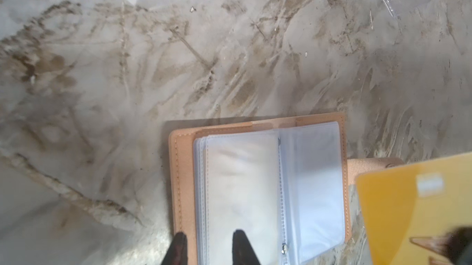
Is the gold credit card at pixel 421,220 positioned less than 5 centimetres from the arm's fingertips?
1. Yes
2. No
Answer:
2. No
